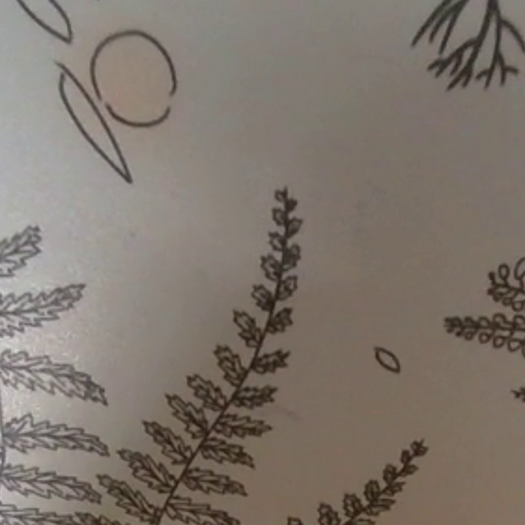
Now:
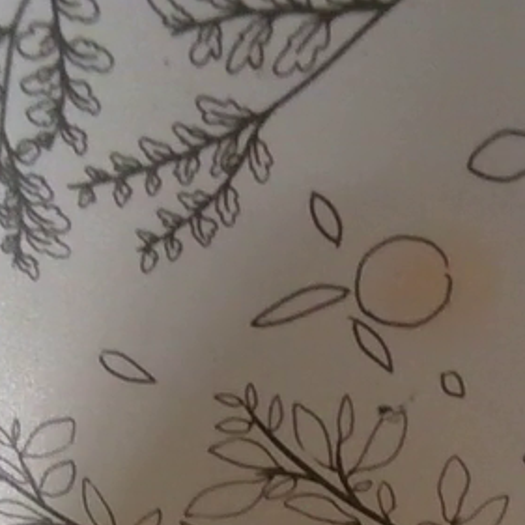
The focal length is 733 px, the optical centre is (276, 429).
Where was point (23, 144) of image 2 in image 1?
out of view
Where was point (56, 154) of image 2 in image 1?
out of view
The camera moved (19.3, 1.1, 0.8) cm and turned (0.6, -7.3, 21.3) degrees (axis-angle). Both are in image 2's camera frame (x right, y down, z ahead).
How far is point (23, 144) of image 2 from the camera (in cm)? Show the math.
Same point in image 1: out of view, so can't triangulate
Estimated depth ≈ 6.2 cm
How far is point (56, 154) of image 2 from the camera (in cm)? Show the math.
Same point in image 1: out of view, so can't triangulate
Estimated depth ≈ 6.3 cm
